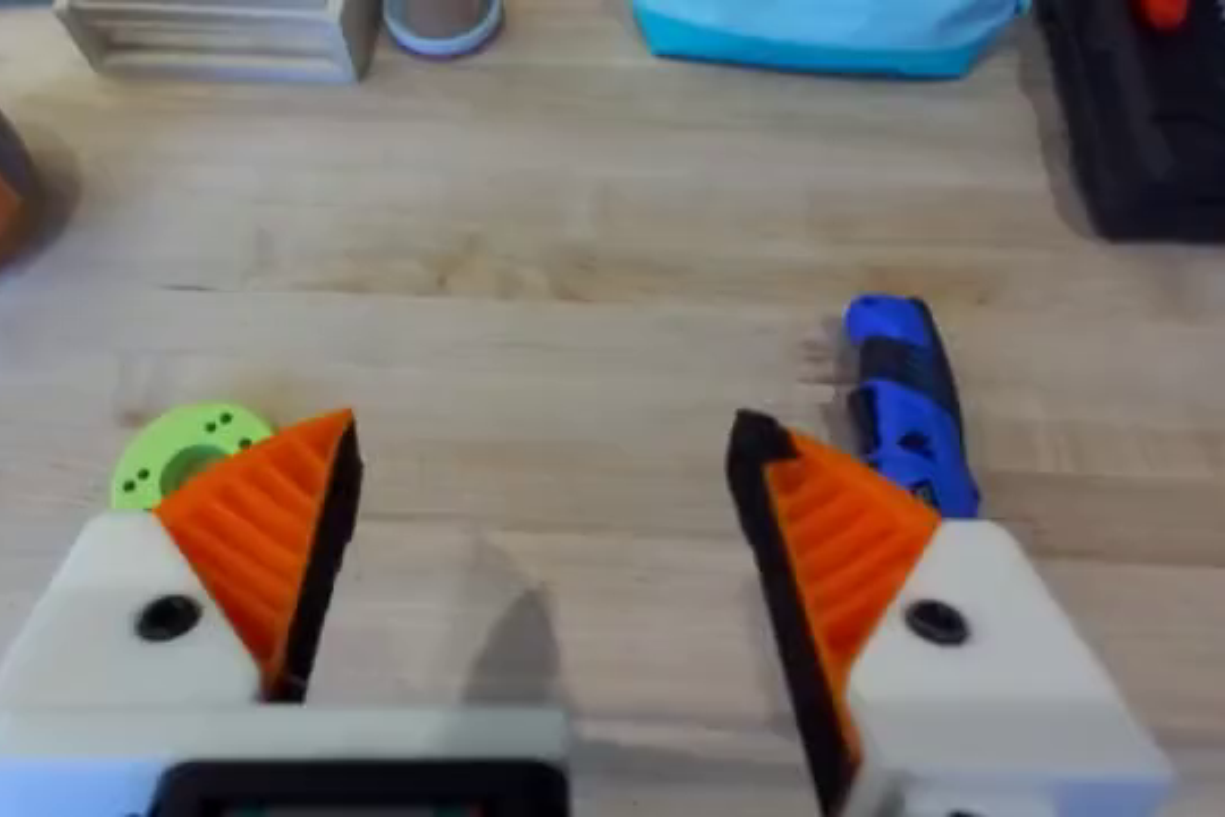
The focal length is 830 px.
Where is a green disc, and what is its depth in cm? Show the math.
Position in the image: (198, 432)
Edges: (112, 489), (241, 409)
Apparent span = √((241 − 112)² + (489 − 409)²) = 152 px
Real span ≈ 7.5 cm
Distance = focal length × real span / apparent span = 830 × 7.5 / 152 = 41.0 cm
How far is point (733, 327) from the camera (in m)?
0.470
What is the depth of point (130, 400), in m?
0.461
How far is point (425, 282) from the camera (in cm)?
48.8
